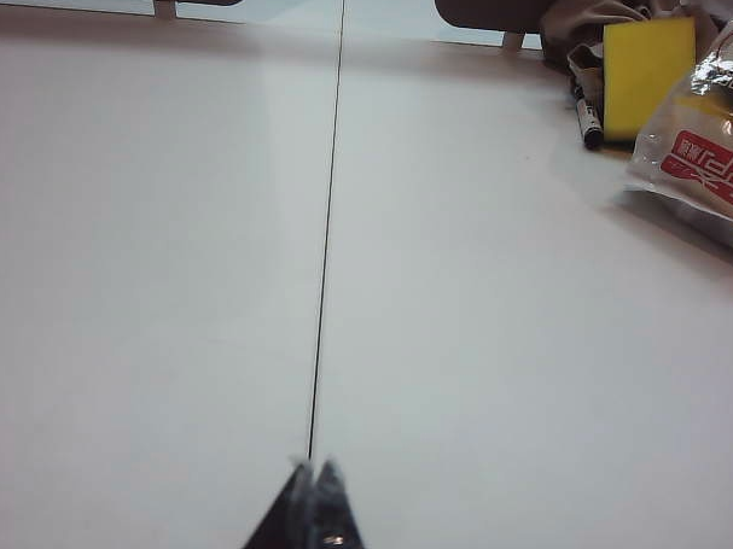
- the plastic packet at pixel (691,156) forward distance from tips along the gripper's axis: 28 cm.
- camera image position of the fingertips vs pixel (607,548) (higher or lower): Higher.
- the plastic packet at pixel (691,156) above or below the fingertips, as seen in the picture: Above.
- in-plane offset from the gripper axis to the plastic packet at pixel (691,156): Right: 21 cm, then down: 5 cm.
